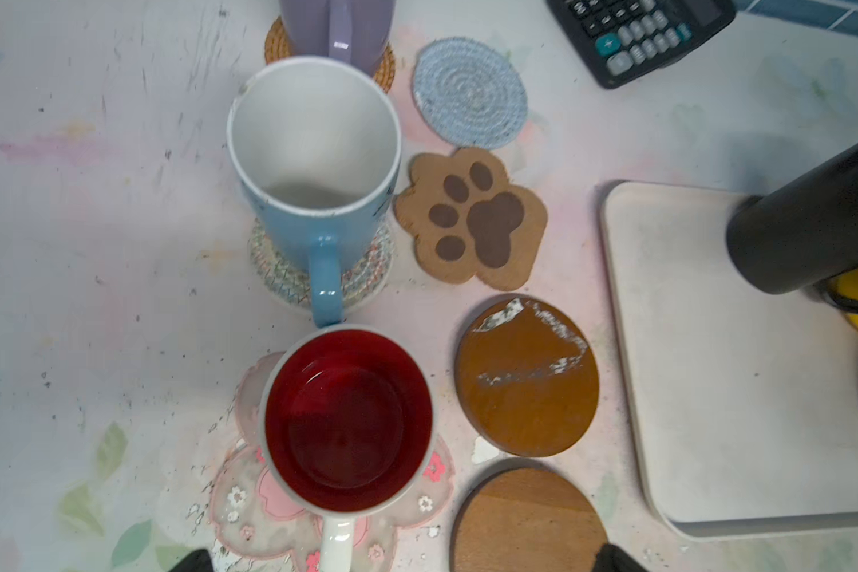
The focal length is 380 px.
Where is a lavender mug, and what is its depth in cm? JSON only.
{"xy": [337, 2], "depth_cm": 24.2}
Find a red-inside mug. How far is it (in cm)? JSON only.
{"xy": [345, 405], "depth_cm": 25.2}
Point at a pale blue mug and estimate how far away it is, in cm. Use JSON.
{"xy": [315, 126], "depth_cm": 22.4}
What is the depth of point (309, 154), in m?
0.24
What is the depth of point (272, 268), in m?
0.27
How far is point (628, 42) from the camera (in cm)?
36.9
